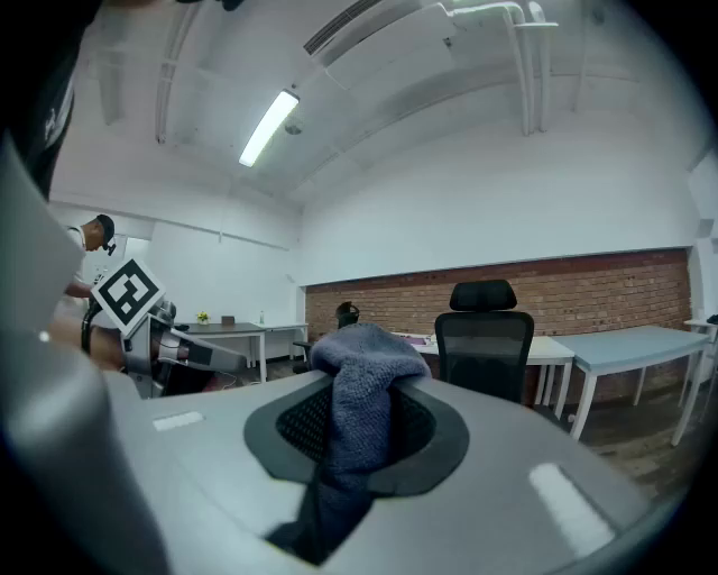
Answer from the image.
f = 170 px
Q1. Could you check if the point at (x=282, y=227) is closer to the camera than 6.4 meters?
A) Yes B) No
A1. A)

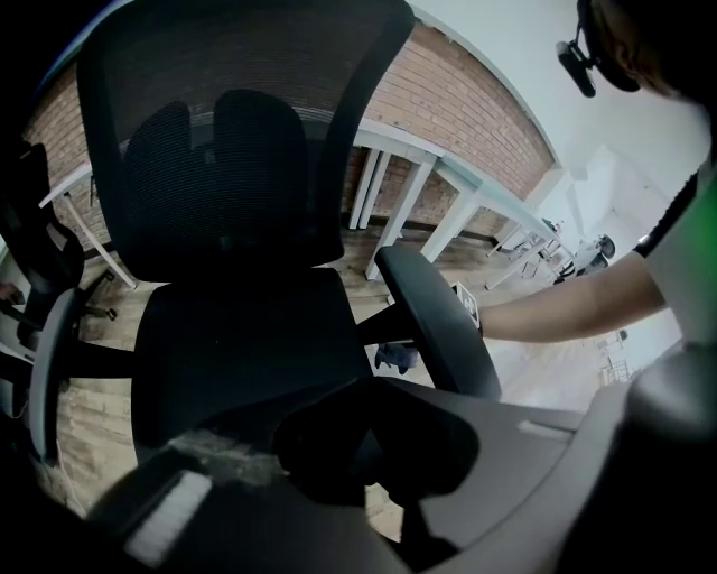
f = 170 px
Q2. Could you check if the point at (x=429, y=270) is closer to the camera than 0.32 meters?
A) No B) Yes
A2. B)

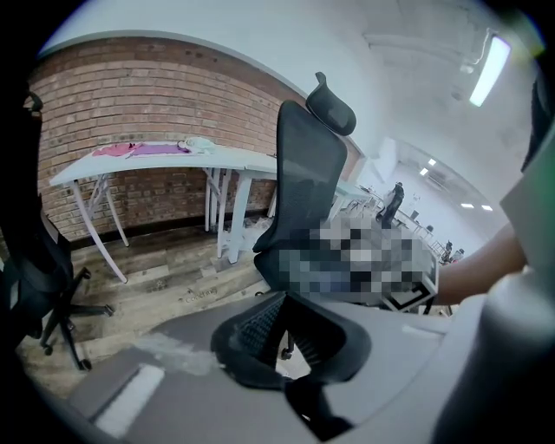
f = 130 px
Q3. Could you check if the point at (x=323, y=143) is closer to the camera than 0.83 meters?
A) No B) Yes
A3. B)

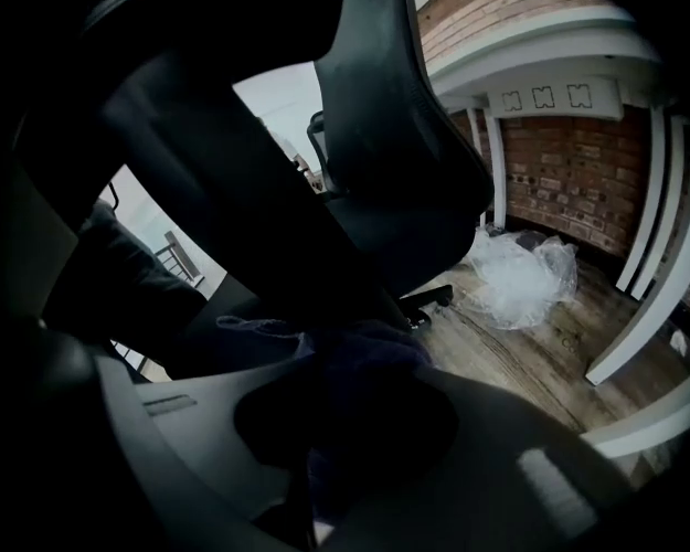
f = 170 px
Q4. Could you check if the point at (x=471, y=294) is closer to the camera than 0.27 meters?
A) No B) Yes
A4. A)

